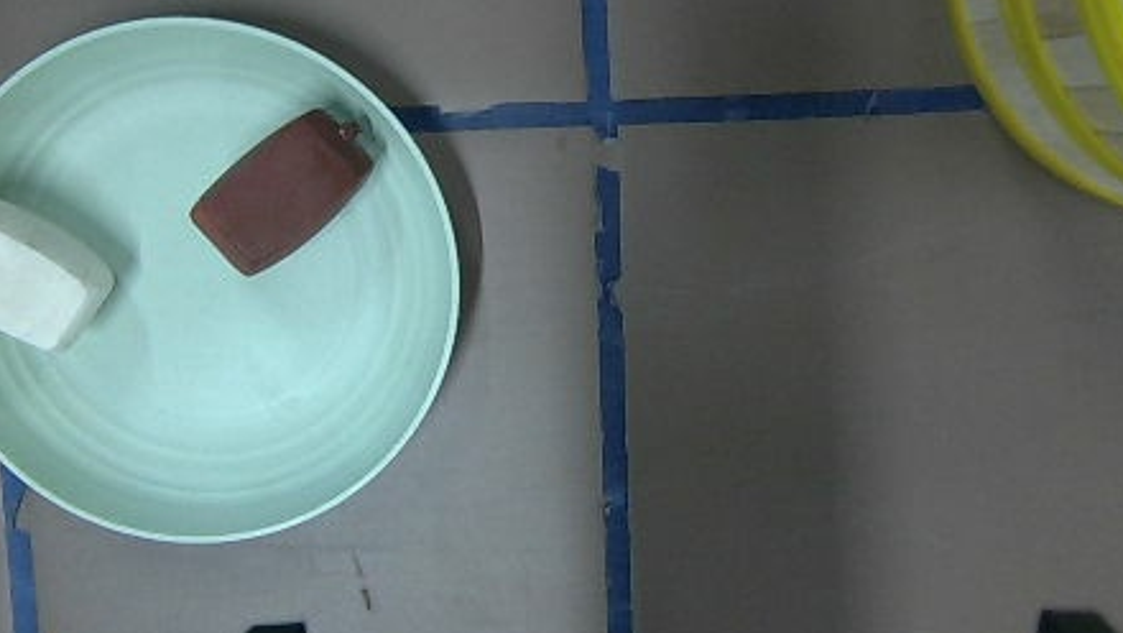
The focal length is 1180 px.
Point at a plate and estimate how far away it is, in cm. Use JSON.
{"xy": [335, 402], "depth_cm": 46.9}
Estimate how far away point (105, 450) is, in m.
0.466
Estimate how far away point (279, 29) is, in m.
0.459
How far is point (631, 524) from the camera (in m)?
0.483
